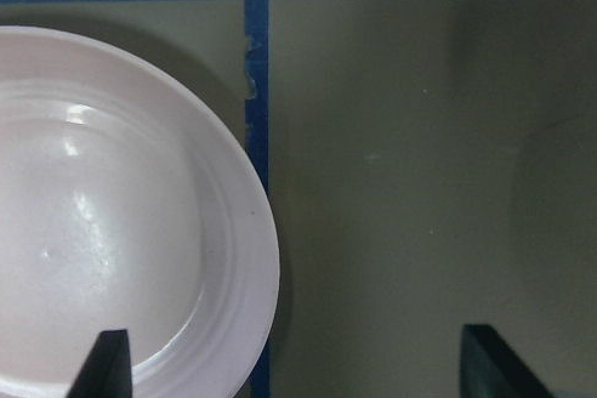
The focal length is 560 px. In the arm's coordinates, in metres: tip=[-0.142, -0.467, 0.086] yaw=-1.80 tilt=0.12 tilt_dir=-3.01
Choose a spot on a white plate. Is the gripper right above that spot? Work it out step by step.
White plate: at (55, 195)
Where the gripper would land: (271, 237)
Gap right in the picture ≈ -0.092 m
Gap up in the picture ≈ 0.016 m
Picture right, in the arm's axes = (cos(yaw), sin(yaw)) = (cos(-1.80), sin(-1.80)) = (-0.227, -0.974)
Picture up, in the arm's axes = (-sin(yaw), cos(yaw)) = (0.974, -0.227)
Move = gap right · picture right + gap up · picture up = -0.092 · (-0.227, -0.974) + 0.016 · (0.974, -0.227) = (0.036, 0.086) m
New position = tip + move = (-0.142, -0.467) + (0.036, 0.086) = (-0.106, -0.381) m
Length of the move = √(0.036² + 0.086²) = 0.093 m
Lined up (within 0.02 m)? 0.093 ≥ 0.02, so no
